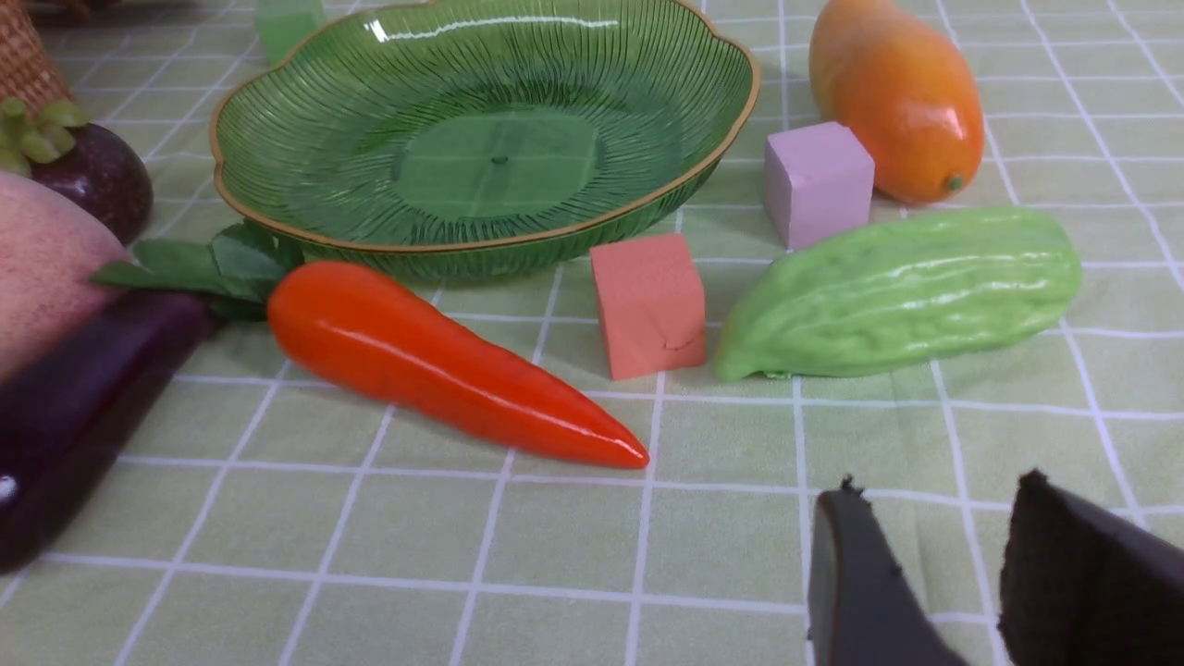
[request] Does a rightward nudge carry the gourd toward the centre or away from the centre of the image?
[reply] away from the centre
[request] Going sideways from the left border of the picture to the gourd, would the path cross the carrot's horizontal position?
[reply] yes
